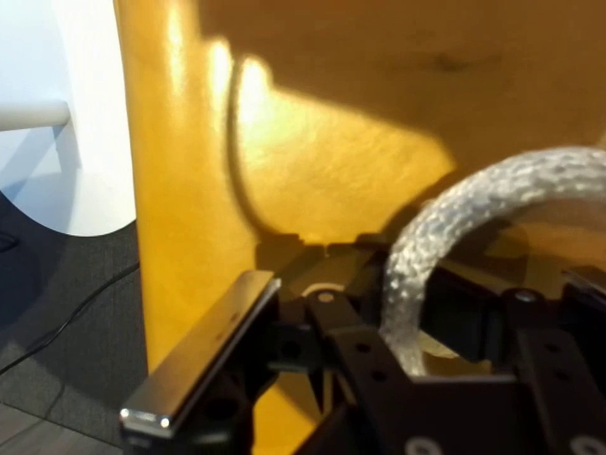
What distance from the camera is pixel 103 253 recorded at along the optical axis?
1154 mm

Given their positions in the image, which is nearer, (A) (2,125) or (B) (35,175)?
(A) (2,125)

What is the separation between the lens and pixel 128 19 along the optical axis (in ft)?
0.535

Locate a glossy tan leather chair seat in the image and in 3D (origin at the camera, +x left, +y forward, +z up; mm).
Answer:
(189,189), at (43, 174, 14)

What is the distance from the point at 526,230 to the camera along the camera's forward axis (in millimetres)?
148

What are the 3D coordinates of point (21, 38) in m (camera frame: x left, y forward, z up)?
(0.618, 1.035, 0.415)

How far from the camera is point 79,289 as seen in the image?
3.991 ft

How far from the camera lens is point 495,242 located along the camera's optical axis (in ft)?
0.496

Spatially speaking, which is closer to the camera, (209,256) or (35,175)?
(209,256)

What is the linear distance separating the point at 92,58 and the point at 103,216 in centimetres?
35.1

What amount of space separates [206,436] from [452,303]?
8.2 cm

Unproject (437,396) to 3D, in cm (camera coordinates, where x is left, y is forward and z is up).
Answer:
(-2.5, 8.6, -3.2)

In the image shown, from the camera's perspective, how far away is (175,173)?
0.571ft

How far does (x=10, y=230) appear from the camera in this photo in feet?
4.095

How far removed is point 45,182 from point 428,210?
119.7 centimetres

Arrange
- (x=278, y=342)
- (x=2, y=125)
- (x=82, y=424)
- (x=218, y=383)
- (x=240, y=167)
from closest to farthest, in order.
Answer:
1. (x=218, y=383)
2. (x=278, y=342)
3. (x=240, y=167)
4. (x=2, y=125)
5. (x=82, y=424)

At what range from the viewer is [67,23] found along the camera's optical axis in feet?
3.256

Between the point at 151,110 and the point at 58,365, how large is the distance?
1.385m
